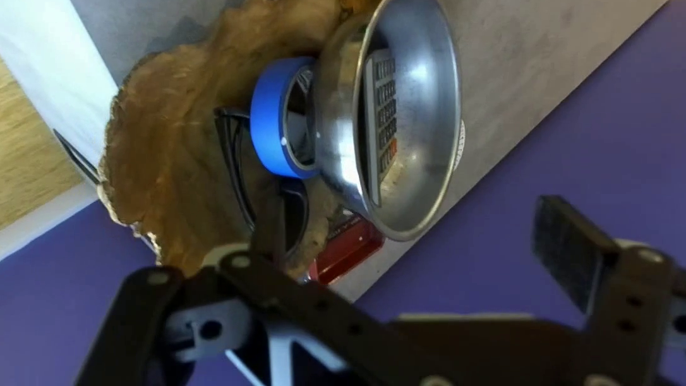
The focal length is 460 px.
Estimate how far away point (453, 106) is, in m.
0.430
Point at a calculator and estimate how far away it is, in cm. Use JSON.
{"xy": [381, 64], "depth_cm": 30.7}
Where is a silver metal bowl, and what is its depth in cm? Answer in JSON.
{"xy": [406, 26], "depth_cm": 38.8}
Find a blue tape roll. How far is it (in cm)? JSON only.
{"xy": [276, 80], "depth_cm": 33.4}
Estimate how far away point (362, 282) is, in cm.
60.1
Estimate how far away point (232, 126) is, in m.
0.347
